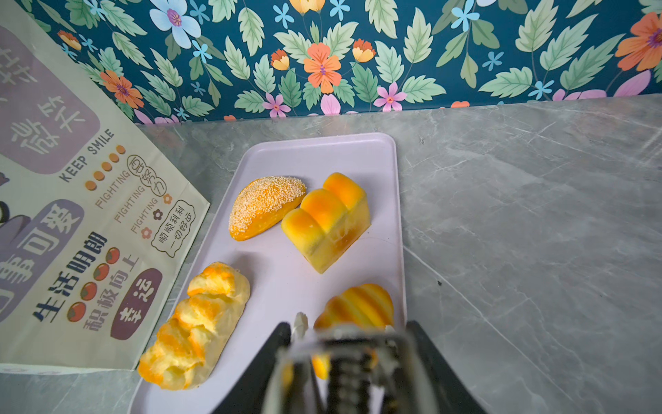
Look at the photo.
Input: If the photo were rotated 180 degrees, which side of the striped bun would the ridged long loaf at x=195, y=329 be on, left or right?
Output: right
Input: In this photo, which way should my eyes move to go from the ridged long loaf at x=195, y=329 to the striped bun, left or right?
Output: right
